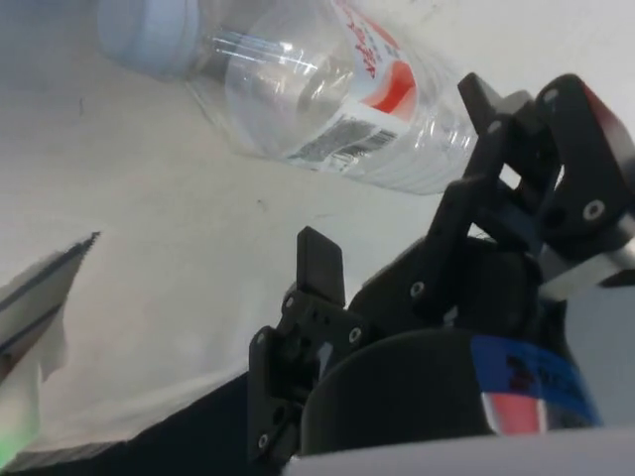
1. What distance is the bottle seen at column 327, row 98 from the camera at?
Somewhere near 22.5 centimeters.
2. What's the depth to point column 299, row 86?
Roughly 22.3 centimeters.
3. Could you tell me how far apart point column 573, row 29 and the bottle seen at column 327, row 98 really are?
It comes to 21.8 centimeters.
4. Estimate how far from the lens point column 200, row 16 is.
I'd estimate 19.4 centimeters.
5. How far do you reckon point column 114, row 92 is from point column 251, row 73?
Best guess: 7.5 centimeters.
